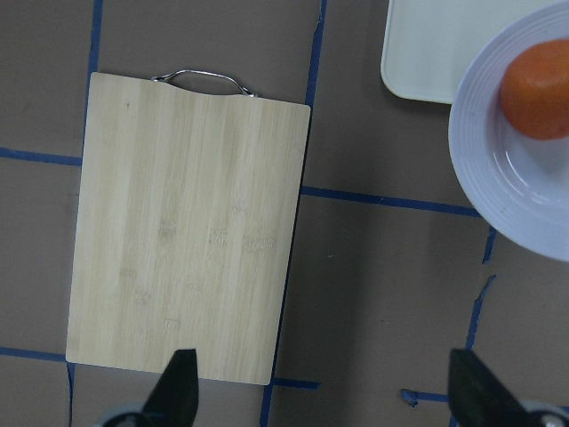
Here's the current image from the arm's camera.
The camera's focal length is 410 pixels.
> Can you tell if pixel [372, 197] is more than 20 centimeters away from the camera? Reply YES or NO.
YES
> Okay, pixel [535, 15] versus pixel [189, 283]: which one's closer to the camera?
pixel [535, 15]
> At what distance from the camera does pixel [235, 172] appear (cm)? Just the number.
46.4
> does pixel [264, 108] exceed 90 centimeters in distance from the camera
Reply YES or NO.
NO
> Please report the distance between the lens and pixel [104, 28]. Report lengths in cm. Just the number.
45.1
> Find the depth of pixel [28, 252]. Report lengths in cm. Just the number.
48.0
